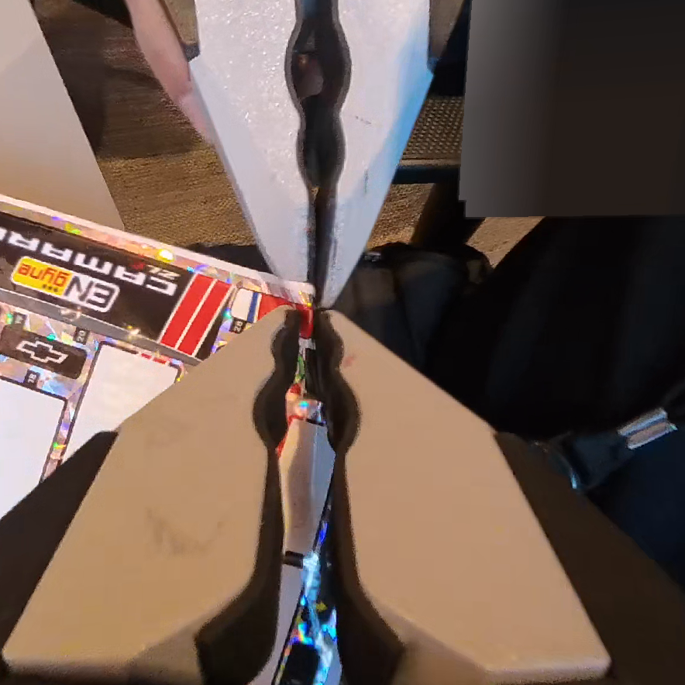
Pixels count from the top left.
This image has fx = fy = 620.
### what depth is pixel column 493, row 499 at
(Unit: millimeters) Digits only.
84

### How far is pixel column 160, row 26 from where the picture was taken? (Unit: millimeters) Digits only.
176

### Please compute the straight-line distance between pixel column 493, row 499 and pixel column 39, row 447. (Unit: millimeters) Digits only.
124

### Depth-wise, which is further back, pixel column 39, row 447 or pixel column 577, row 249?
pixel column 577, row 249

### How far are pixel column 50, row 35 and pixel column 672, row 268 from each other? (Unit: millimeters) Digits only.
1201

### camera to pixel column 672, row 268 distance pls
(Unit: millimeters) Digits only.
214

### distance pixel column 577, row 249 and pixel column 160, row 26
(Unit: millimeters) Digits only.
175

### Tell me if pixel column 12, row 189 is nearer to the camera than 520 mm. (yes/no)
Yes.

